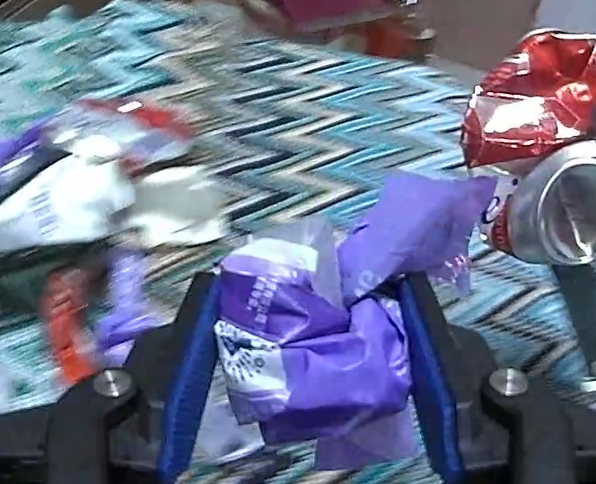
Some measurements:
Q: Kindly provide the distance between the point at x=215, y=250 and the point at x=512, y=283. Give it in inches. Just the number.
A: 7.5
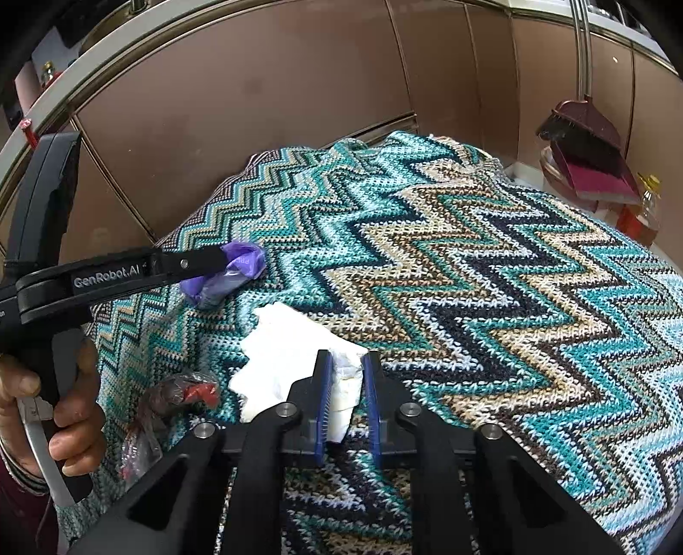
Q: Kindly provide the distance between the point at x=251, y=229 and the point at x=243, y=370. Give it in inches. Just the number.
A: 5.7
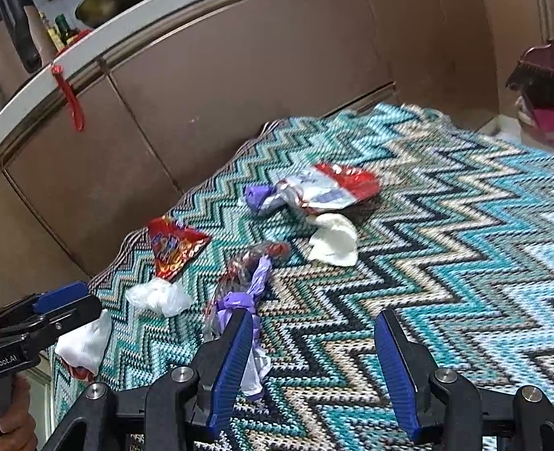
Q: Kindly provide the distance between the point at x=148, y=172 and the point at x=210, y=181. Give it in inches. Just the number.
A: 5.1
